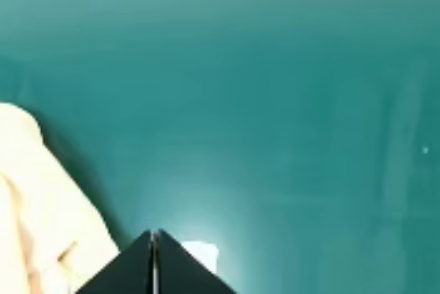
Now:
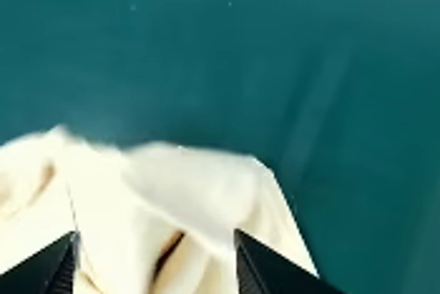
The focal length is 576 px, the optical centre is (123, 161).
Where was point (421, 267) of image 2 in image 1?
[367, 51]
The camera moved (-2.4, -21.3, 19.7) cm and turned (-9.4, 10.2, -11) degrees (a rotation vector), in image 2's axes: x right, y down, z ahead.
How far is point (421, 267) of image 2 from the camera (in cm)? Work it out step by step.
Match in image 1: (367, 51)
Lens distortion: small
Corrected for the turn = (367, 51) rotated by (9.4, -10.2, 11) degrees = (285, -2)
Shift in y = -2 - 267 = -269 px
Pixels from centre = -2 - 161 = -163 px
Depth = (focal length × move down - pixels from centre × move ahead) / shift = (576 × (-21.3) - (-163) × 19.7) / (-269) = (-12268.8 - (-3211.1)) / (-269) = -9057.7 / (-269) = 33.7 cm
